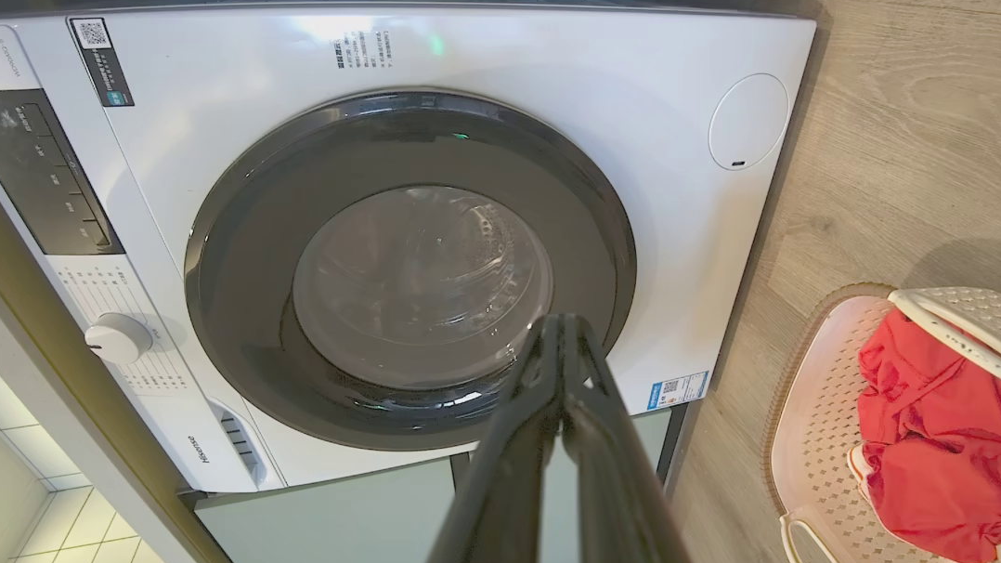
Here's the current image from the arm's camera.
Distance from the washing machine at x=321, y=183 to the clothing at x=978, y=480 (centimeters)?
63.2
In terms of depth, which comes first from the camera: the white knob or the clothing at x=978, y=480?
clothing
Let's figure out how wide the white knob is. Report lengths in centimeters.
5.4
